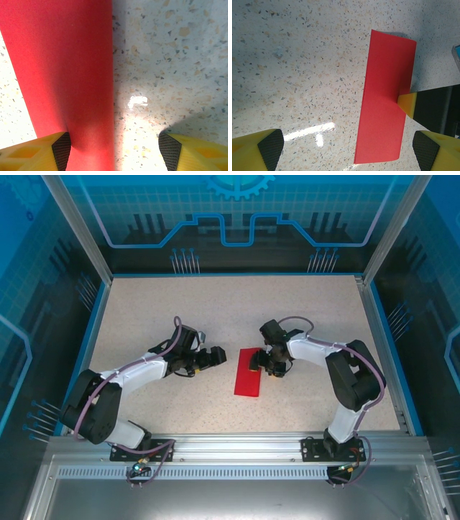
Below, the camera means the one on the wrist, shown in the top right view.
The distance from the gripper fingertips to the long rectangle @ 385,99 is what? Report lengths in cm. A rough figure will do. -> 14
